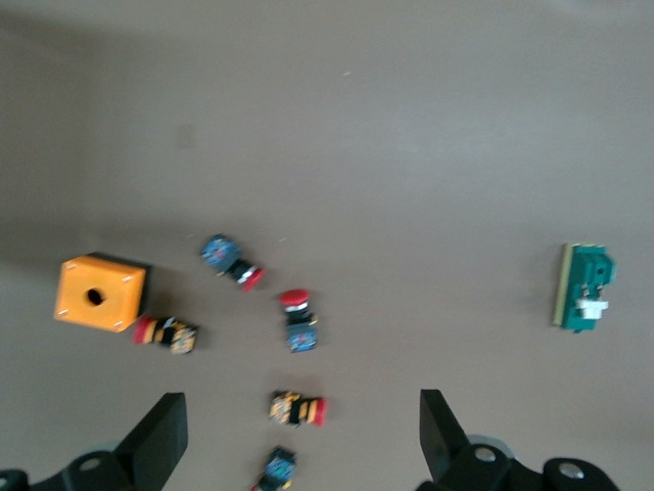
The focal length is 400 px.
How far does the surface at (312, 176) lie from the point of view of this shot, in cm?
51.1cm.
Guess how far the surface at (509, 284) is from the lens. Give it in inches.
22.0in.
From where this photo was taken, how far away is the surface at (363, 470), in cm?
59.8cm.
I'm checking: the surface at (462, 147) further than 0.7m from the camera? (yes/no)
No.
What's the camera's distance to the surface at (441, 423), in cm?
12.1cm.
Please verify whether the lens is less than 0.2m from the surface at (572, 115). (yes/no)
No.
